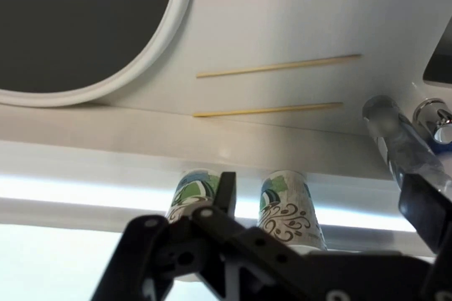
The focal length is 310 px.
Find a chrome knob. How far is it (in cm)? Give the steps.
Pixel: (435, 117)
Edge pixels: (428, 132), (450, 110)
Size in pixels = sqrt((450 - 428)^2 + (132 - 110)^2) = 31 px
Actual size: about 4.3 cm
Depth = focal length * actual size / size in pixels = 310 * 4.3 / 31 = 43.0 cm
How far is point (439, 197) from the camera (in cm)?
12.9
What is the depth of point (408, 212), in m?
0.15
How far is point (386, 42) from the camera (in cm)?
39.8
